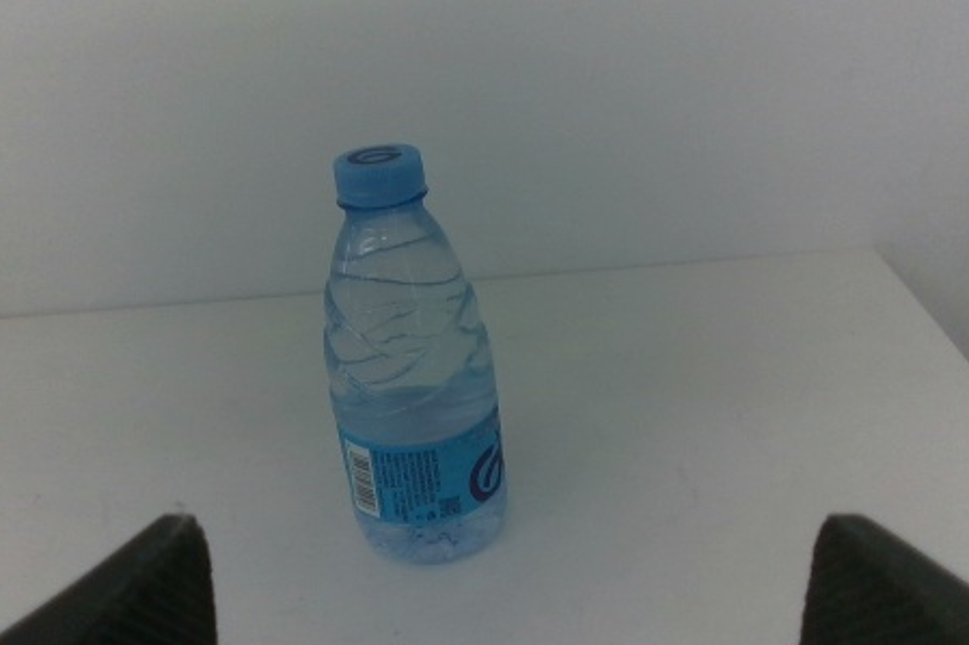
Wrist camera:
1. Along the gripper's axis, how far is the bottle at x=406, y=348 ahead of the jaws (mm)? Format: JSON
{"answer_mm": 227}
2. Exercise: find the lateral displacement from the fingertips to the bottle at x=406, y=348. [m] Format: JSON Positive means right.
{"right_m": -0.024}
